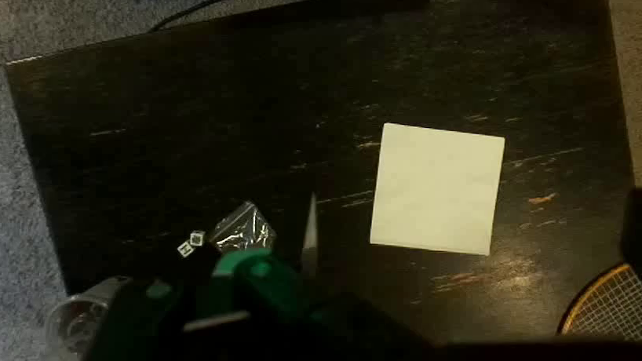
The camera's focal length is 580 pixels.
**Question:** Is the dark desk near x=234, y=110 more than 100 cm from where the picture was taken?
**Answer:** no

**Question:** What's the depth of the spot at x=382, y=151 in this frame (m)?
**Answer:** around 0.787 m

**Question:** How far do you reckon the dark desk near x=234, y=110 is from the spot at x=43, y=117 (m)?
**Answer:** around 0.255 m

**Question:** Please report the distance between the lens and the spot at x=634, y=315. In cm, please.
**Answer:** around 81.5 cm

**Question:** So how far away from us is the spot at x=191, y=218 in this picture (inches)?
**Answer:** around 31.9 in

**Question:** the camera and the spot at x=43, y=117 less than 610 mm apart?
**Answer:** no

